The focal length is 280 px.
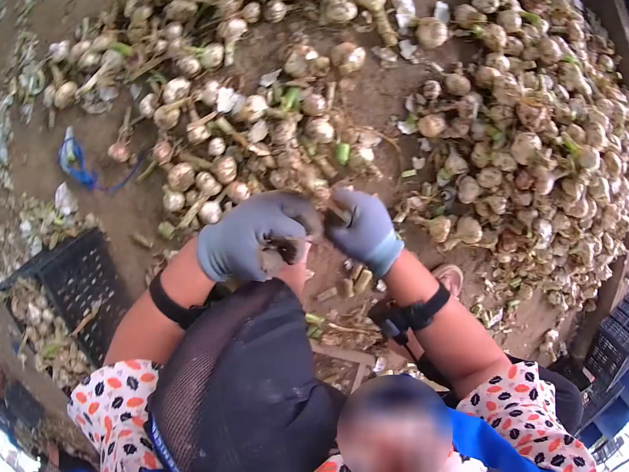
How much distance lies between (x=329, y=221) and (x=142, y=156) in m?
0.419

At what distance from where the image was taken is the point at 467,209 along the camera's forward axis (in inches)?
21.70

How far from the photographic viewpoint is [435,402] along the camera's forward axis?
0.197 m

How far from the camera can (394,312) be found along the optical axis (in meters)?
0.354

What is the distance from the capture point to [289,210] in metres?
0.278

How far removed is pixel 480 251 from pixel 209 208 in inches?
23.89

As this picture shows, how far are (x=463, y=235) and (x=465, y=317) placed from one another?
279 mm

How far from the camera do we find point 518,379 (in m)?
0.213

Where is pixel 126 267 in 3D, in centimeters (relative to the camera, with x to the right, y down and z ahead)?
(-45.8, 7.5, 56.7)

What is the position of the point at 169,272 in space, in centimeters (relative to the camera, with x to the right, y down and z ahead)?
(-16.1, 3.9, 28.0)

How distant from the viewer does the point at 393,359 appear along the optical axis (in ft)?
2.300

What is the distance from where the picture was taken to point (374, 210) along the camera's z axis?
1.097 feet

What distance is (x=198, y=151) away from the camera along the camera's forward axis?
486mm

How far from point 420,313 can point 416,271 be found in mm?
54

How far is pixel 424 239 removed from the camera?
565mm

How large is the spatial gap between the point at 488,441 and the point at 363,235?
0.262 metres

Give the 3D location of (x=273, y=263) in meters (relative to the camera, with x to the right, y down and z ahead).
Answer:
(-0.041, 0.027, 0.275)
